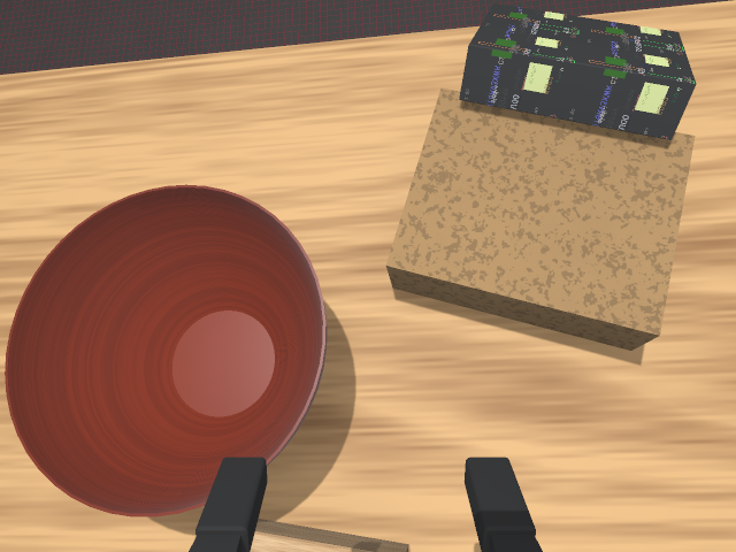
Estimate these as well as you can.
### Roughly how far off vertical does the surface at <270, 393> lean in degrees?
43 degrees

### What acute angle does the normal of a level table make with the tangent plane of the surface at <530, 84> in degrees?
35 degrees

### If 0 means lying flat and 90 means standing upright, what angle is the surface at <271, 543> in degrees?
1 degree

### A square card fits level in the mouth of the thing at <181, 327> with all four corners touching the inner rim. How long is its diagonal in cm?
15 cm

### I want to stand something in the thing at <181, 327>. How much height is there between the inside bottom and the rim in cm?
8 cm

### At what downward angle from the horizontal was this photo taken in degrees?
72 degrees

